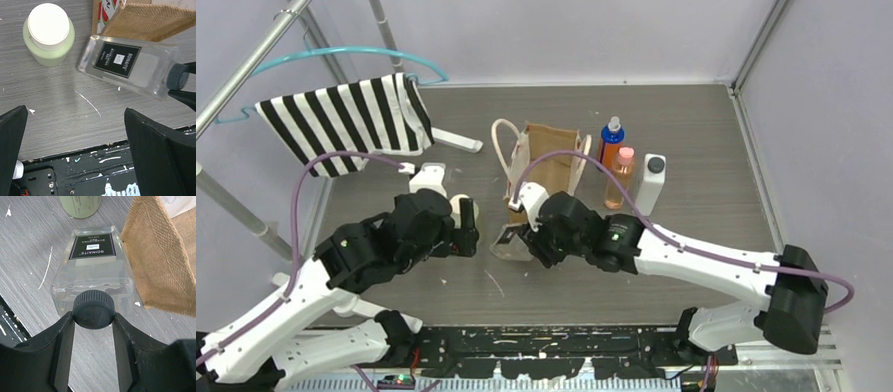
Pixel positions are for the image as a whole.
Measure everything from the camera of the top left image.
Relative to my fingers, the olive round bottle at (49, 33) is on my left.
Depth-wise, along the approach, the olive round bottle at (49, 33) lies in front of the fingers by 3.6 in.
